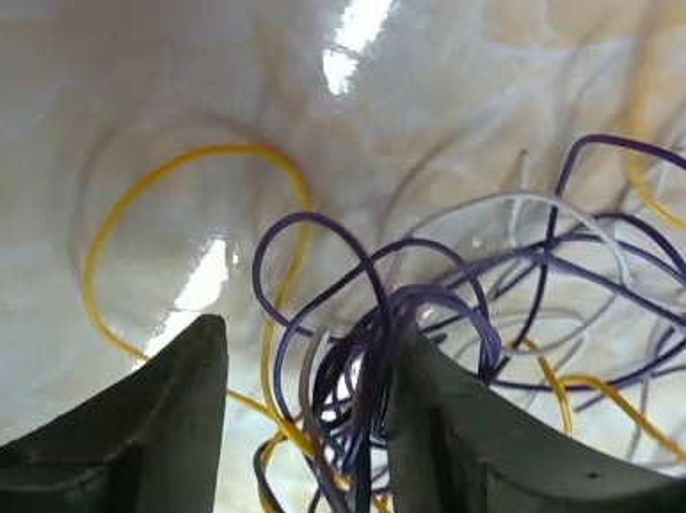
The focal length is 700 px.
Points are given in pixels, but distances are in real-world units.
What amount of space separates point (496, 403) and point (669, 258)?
0.12m

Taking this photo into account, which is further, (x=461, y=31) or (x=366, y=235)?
(x=366, y=235)

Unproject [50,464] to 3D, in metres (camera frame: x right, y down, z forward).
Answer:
(-0.030, 0.021, 0.070)

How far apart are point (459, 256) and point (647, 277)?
0.06 meters

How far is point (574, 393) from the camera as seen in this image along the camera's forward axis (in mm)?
239

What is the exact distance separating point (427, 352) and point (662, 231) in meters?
0.10

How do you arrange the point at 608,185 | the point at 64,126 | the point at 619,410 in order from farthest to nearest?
the point at 619,410, the point at 608,185, the point at 64,126

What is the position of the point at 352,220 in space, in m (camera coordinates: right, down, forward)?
(0.002, -0.008, 0.162)

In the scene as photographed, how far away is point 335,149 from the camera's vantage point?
14.6 cm

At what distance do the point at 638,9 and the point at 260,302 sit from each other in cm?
10.4

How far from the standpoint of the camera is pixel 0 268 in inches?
5.84

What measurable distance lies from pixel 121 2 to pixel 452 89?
6.7 cm

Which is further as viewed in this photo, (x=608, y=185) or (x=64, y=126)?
(x=608, y=185)

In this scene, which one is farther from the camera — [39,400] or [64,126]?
[39,400]

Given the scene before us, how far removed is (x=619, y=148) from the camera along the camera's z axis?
0.17 m

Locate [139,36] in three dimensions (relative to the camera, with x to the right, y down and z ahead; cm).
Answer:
(-3.6, -3.9, 11.9)

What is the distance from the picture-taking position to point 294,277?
6.72 inches

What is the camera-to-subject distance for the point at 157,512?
0.08m

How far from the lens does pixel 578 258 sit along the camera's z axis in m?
0.19

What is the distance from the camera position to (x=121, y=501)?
0.211 ft

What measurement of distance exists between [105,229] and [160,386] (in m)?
0.06

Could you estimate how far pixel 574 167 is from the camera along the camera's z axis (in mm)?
166

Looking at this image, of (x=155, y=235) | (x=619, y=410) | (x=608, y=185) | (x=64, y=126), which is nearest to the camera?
(x=64, y=126)
